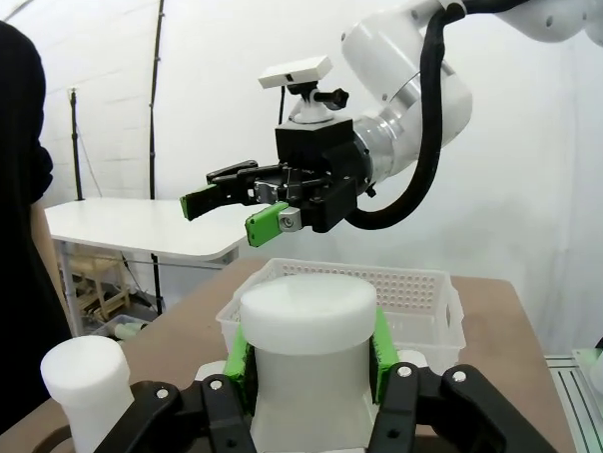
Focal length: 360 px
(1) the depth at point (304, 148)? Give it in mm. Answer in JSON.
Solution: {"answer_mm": 335}
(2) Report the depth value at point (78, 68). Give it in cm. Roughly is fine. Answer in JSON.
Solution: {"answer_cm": 211}
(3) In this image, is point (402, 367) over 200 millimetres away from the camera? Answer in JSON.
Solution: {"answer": false}
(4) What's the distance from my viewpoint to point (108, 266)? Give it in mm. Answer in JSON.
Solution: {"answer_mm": 2296}
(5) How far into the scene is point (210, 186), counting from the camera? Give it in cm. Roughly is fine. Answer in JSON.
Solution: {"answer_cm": 33}
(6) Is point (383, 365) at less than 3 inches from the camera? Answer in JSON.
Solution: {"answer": false}
